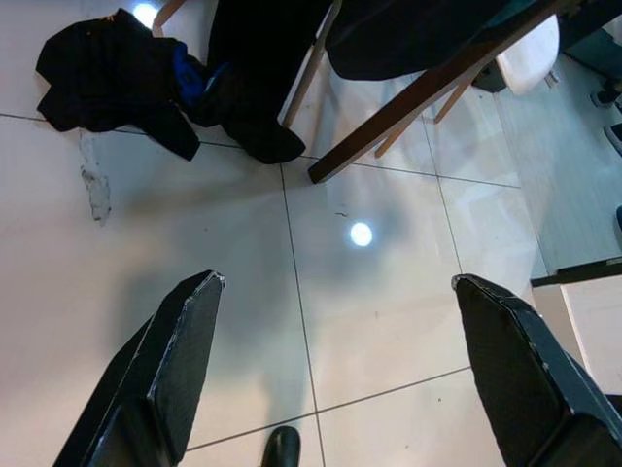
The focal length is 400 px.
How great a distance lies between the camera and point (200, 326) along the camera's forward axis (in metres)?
0.095

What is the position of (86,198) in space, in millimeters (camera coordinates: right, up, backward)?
(-378, 45, -682)

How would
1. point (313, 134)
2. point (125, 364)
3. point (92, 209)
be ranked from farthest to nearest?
point (313, 134)
point (92, 209)
point (125, 364)

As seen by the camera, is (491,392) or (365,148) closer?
(491,392)

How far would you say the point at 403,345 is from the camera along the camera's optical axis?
3.208 ft

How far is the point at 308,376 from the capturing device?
2.680ft

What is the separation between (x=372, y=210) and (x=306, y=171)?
0.699 feet

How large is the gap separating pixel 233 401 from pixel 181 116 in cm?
57.3

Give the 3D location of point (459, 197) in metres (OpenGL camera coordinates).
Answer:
(0.498, 0.091, -1.249)

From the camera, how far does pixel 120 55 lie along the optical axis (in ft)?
2.477

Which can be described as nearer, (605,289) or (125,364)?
(125,364)

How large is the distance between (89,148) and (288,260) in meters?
0.438

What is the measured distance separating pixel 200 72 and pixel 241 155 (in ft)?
0.611

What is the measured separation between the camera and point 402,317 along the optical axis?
99.9 centimetres

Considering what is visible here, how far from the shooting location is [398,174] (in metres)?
1.118

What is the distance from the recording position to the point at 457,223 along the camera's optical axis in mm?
1215

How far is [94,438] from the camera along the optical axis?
60mm

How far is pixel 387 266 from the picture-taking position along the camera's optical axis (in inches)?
39.83

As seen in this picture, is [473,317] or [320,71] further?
[320,71]

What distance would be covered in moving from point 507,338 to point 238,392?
728 millimetres

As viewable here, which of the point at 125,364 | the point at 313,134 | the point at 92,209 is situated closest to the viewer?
the point at 125,364

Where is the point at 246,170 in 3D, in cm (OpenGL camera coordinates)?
(-12.9, 12.1, -86.5)

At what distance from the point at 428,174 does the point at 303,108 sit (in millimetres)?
453
